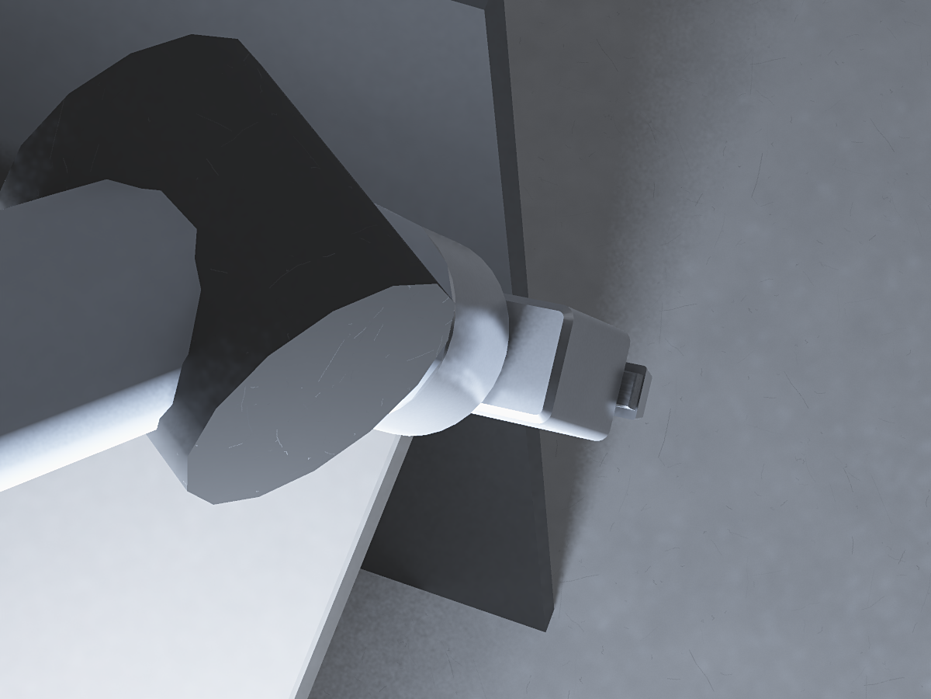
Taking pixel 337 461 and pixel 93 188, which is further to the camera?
pixel 337 461

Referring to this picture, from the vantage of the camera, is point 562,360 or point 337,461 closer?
point 562,360

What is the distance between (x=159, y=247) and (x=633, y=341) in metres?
1.310

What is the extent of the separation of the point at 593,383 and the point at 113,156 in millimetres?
191

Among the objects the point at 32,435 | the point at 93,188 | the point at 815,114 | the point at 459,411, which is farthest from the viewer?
the point at 815,114

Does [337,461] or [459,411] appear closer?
[459,411]

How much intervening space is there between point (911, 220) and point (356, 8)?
1018mm

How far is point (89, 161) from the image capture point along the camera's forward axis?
0.533 metres

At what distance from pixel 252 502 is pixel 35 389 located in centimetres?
52.2

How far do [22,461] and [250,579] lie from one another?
50.3 centimetres

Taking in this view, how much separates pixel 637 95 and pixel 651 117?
2.5 centimetres

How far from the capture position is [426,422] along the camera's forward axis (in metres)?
0.637

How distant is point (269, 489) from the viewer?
571 mm

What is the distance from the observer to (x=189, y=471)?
0.530 meters

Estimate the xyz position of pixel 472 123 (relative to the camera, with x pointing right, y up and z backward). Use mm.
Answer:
(3, 100, -963)

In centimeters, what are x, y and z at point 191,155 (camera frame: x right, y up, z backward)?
(-6.7, 4.7, -52.9)

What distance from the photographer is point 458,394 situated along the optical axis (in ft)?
2.070

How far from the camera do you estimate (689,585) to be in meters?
1.721

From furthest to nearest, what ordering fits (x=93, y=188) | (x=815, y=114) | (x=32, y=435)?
(x=815, y=114) > (x=93, y=188) > (x=32, y=435)

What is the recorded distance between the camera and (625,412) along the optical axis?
68.9 cm

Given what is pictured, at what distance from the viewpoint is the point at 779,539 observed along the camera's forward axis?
173.1 centimetres

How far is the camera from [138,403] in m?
0.512

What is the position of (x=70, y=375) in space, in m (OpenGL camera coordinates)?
(-0.090, -0.006, -0.492)
